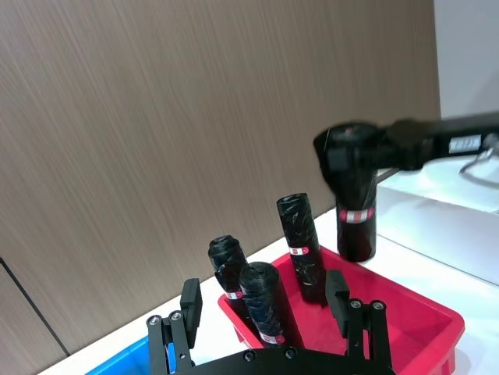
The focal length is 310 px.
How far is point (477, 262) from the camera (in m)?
0.403
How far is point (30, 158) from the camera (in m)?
0.442
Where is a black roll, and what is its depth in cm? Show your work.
Location: (266, 298)
Edges: (249, 314), (288, 301)
Apparent span = √((288 - 249)² + (314 - 301)²) = 41 px
True span ≈ 4.1 cm
Distance from the camera = focal length · true span / apparent span = 310 · 4.1 / 41 = 31.0 cm
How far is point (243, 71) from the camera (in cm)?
56.0
